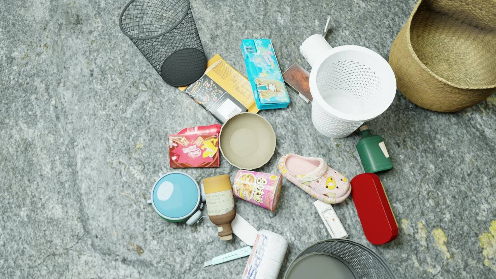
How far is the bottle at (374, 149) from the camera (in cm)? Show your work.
Edges: (363, 125), (380, 173)
Physical span ≈ 13.4 cm
Apparent span = √((380 - 363)² + (173 - 125)²) = 51 px
Focal length ≈ 360 px
Depth = focal length × physical span / apparent span = 360 × 13.4 / 51 = 94.6 cm
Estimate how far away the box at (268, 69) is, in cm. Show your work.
Edges: (254, 39), (275, 108)
Physical span ≈ 20.8 cm
Apparent span = √((275 - 254)² + (108 - 39)²) = 72 px
Depth = focal length × physical span / apparent span = 360 × 20.8 / 72 = 104.0 cm
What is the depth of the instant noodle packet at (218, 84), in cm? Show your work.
Edges: (206, 66), (259, 110)
Physical span ≈ 19.6 cm
Apparent span = √((259 - 206)² + (110 - 66)²) = 69 px
Depth = focal length × physical span / apparent span = 360 × 19.6 / 69 = 102.3 cm
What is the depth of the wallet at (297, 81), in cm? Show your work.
Edges: (282, 73), (312, 99)
Physical span ≈ 11.5 cm
Apparent span = √((312 - 282)² + (99 - 73)²) = 40 px
Depth = focal length × physical span / apparent span = 360 × 11.5 / 40 = 103.5 cm
